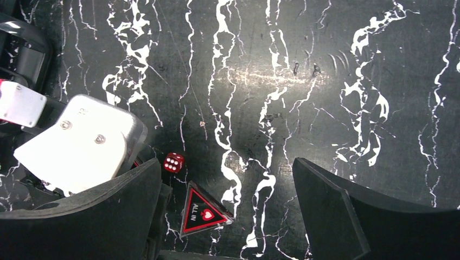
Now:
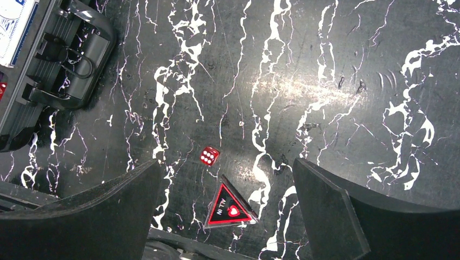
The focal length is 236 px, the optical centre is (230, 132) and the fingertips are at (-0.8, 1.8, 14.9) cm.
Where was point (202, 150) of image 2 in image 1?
[166, 157]
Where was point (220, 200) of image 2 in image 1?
[192, 205]
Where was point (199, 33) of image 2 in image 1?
[144, 34]
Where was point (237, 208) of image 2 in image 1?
[211, 211]
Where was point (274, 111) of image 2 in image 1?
[233, 107]
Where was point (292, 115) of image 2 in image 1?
[252, 107]
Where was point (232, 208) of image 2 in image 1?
[206, 212]
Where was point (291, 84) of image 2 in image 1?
[246, 76]
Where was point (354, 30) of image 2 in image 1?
[301, 14]
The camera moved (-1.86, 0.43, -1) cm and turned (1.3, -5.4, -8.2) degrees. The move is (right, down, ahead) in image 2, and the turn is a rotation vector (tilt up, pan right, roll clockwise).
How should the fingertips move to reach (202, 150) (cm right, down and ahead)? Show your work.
Match in image 1: (166, 157)
Lens distortion: small
Without the rotation = (166, 157) rotated by (-1.3, 5.4, 8.2) degrees = (186, 154)
Disparity in x = 186 − 202 = -16 px
Pixels from centre = 186 − 230 = -44 px
Depth = (focal length × move right − pixels from centre × move ahead) / disparity = (236 × (-1.86) − (-44) × (-1)) / (-16) = (-438.96 − 44) / (-16) = -482.96 / (-16) = 30.2 cm
Right of the camera = (x − centre x) × depth / focal length = (202 − 230) × 30.2 / 236 = -3.6 cm
Down from the camera = (y − centre y) × depth / focal length = (150 − 132) × 30.2 / 236 = 2.3 cm
Offset = (right, down, depth) − fingertips = (-3.6, 2.3, 30.2) − (-0.8, 1.8, 14.9) = (-2.8, 0.5, 15.3) cm
Between the fingers? no
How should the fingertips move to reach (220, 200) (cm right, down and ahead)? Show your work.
Match in image 1: (192, 205)
Lens distortion: small
Without the rotation = (192, 205) rotated by (-1.3, 5.4, 8.2) degrees = (204, 205)
Disparity in x = 204 − 220 = -16 px
Pixels from centre = 204 − 230 = -26 px
Depth = (focal length × move right − pixels from centre × move ahead) / disparity = (236 × (-1.86) − (-26) × (-1)) / (-16) = (-438.96 − 26) / (-16) = -464.96 / (-16) = 29.1 cm
Right of the camera = (x − centre x) × depth / focal length = (220 − 230) × 29.1 / 236 = -1.2 cm
Down from the camera = (y − centre y) × depth / focal length = (200 − 132) × 29.1 / 236 = 8.4 cm
Offset = (right, down, depth) − fingertips = (-1.2, 8.4, 29.1) − (-0.8, 1.8, 14.9) = (-0.4, 6.6, 14.2) cm
Between the fingers? no
